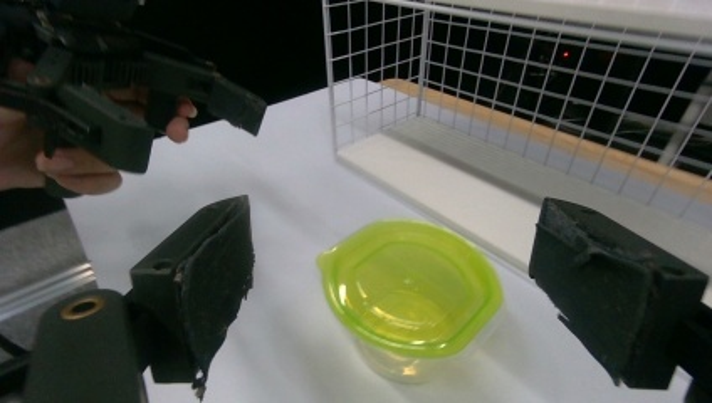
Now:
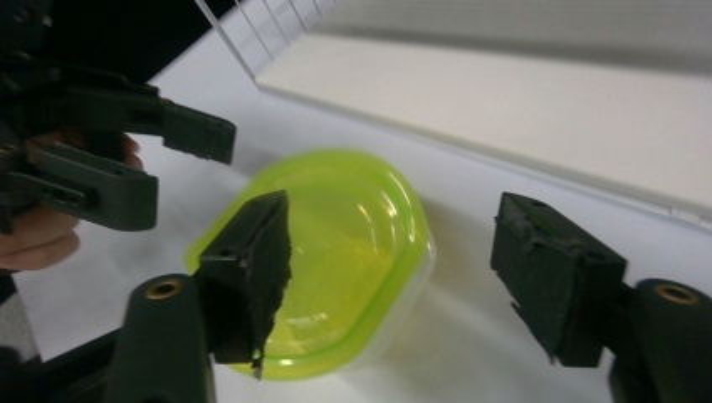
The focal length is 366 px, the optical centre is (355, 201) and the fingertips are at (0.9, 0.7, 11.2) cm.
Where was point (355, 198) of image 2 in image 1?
[440, 261]
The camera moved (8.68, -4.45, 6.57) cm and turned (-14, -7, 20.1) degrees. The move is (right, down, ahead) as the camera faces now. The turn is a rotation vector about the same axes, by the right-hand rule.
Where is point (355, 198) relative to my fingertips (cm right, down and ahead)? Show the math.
Match in image 1: (440, 261)
Lens distortion: small
With the camera's turn undone = (440, 261) rotated by (14, 7, -20.1) degrees = (488, 131)
Parallax in x = 488 - 355 = 133 px
Pixels from centre = 488 - 355 = 133 px
Depth = (focal length × move right - pixels from centre × move ahead) / parallax = (366 × 8.68 - 133 × 6.57) / 133 = (3176.88 - 873.81) / 133 = 2303.07 / 133 = 17.3 cm
Right of the camera = (x - centre x) × depth / focal length = (355 - 355) × 17.3 / 366 = 0.0 cm
Down from the camera = (y - centre y) × depth / focal length = (198 - 201) × 17.3 / 366 = -0.1 cm
Offset = (right, down, depth) - fingertips = (0.0, -0.1, 17.3) - (0.9, 0.7, 11.2) = (-0.9, -0.8, 6.1) cm
Would closing now pinch that exact spot? no
